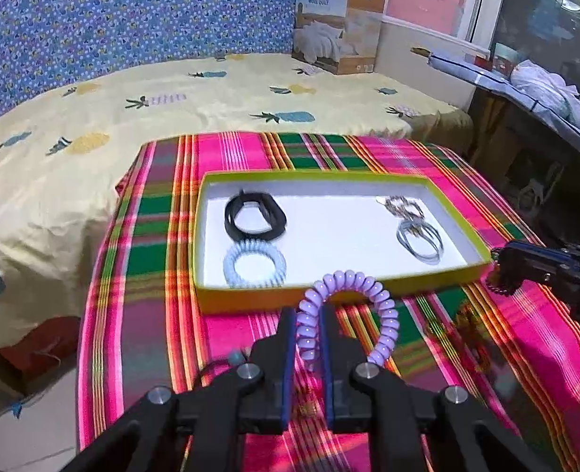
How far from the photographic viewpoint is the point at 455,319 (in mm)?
227

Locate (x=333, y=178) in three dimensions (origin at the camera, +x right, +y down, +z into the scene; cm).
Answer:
(5.0, -6.6, 32.6)

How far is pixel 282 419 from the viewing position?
0.204 ft

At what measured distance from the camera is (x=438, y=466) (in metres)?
0.047

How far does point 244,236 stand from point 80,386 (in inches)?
7.47

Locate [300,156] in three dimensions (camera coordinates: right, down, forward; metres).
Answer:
(0.015, -0.113, 0.405)

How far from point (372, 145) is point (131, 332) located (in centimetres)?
45.0

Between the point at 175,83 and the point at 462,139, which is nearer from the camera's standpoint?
the point at 175,83

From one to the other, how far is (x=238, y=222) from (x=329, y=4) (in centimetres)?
141.3

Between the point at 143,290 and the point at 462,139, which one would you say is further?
the point at 462,139

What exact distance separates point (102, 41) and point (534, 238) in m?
1.560

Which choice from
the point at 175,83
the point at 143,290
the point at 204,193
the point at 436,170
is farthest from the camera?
the point at 175,83

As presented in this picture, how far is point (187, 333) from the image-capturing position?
7.60 inches

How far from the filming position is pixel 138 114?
671 mm

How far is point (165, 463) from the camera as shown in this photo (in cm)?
4.7

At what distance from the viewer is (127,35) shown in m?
0.900

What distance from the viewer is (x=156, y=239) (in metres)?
0.257

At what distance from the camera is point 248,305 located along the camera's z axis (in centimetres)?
20.4

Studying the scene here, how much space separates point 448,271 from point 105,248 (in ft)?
1.051

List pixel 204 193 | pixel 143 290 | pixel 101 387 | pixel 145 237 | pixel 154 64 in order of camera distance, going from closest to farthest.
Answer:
pixel 101 387
pixel 143 290
pixel 145 237
pixel 204 193
pixel 154 64

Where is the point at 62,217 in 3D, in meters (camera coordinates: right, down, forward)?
(-0.372, -0.030, 0.364)

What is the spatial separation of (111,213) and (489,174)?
1409mm

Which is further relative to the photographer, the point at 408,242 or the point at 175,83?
the point at 175,83
